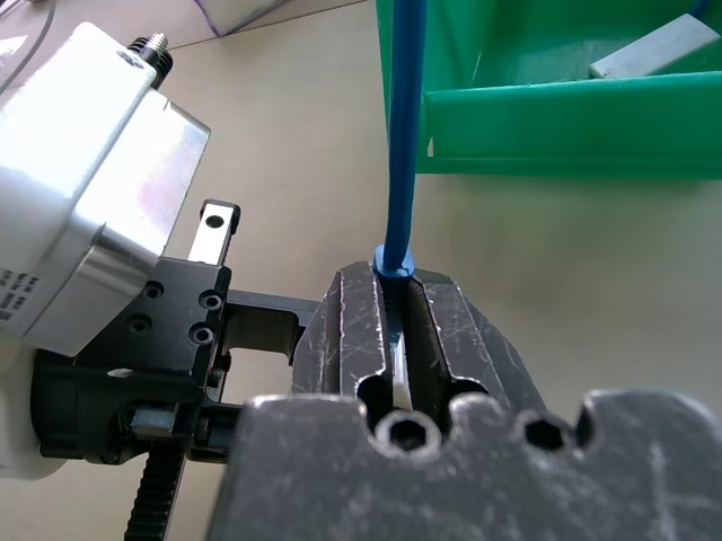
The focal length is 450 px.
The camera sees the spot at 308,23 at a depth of 10.9in.
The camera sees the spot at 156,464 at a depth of 4.5in.
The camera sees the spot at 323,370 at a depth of 2.6in.
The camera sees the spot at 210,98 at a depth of 11.1in.
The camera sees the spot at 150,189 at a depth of 3.2in.
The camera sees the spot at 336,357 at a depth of 2.6in.
